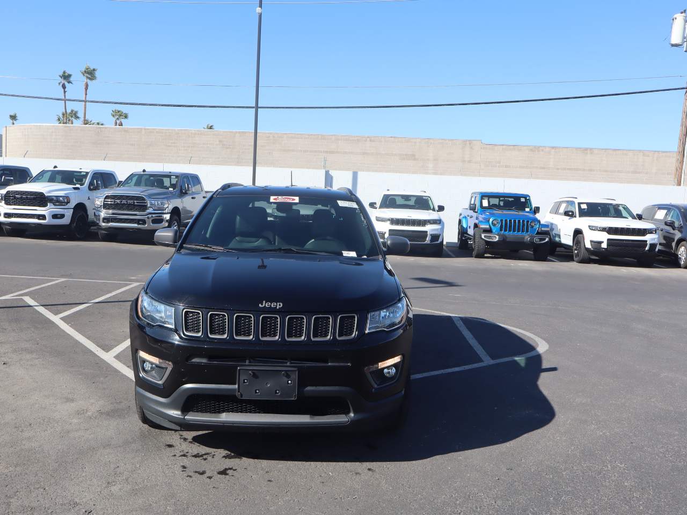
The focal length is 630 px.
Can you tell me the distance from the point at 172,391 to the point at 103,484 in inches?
23.6

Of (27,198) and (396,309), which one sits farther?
(27,198)

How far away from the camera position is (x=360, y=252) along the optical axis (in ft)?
16.4

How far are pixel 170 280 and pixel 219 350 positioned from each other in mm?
753

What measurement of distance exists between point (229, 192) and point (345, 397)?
8.97ft

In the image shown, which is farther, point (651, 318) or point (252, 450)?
point (651, 318)

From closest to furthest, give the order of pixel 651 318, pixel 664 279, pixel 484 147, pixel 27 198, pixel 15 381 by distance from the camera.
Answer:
1. pixel 15 381
2. pixel 651 318
3. pixel 664 279
4. pixel 27 198
5. pixel 484 147

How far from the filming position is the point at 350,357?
3607 millimetres

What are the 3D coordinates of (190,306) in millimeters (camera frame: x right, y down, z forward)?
(-892, 286, 3664)

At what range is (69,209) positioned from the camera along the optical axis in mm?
17703

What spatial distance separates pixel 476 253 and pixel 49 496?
49.2 feet

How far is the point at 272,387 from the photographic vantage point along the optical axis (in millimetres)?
3500

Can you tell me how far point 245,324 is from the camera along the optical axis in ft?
11.9

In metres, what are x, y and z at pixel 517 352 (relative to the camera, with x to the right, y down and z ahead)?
(1.86, 1.01, 6.71)

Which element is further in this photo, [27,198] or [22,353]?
[27,198]

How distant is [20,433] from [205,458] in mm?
1296

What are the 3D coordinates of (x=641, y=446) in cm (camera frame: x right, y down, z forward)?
(201, 127, 425)

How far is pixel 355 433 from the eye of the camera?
404 centimetres

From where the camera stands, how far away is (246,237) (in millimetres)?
5094

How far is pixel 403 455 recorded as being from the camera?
13.0 ft

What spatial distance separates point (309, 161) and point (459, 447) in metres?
40.4

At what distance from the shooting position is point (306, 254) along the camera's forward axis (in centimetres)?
479

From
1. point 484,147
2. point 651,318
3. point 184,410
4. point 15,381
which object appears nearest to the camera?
point 184,410
